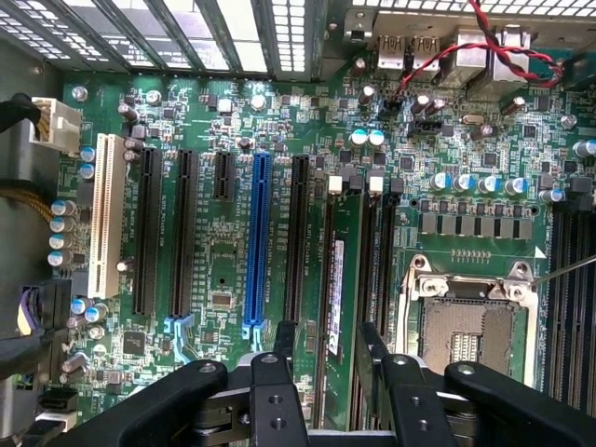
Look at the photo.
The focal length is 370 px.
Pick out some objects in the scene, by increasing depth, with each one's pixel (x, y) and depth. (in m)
white power connector: [65, 122]; 0.186 m
white power connector: [70, 418]; 0.197 m
green motherboard: [250, 207]; 0.199 m

